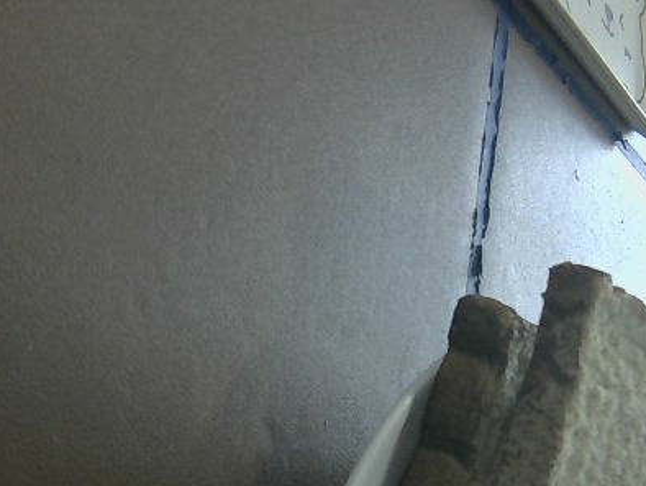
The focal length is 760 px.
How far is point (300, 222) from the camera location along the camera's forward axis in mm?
209

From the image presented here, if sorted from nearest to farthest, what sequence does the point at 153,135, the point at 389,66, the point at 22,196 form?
the point at 22,196 < the point at 153,135 < the point at 389,66

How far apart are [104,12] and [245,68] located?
4.0cm

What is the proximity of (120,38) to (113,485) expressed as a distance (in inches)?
3.76

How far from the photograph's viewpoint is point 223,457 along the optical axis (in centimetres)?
18.2

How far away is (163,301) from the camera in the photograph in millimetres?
173

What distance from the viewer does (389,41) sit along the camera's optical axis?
24.8 centimetres

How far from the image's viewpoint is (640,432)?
19.3 centimetres

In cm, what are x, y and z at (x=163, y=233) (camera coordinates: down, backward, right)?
(-0.2, -17.5, -3.6)

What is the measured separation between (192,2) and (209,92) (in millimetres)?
21

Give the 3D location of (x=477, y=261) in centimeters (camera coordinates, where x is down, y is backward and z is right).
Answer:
(0.7, -27.7, 5.7)

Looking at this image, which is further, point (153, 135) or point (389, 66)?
point (389, 66)

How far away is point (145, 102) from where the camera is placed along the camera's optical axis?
17.6cm

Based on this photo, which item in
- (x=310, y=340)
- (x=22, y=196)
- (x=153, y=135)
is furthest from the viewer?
(x=310, y=340)

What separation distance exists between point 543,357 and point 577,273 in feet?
0.073

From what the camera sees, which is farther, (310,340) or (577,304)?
(310,340)

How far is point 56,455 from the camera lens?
152 mm

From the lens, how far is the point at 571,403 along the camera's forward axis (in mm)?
173

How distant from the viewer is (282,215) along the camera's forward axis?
20.4cm

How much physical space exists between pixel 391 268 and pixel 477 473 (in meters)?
0.078

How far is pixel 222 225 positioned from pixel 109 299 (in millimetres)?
36

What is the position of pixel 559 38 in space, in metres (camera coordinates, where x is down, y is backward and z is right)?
(-0.093, -0.344, 0.108)

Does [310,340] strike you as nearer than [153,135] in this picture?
No
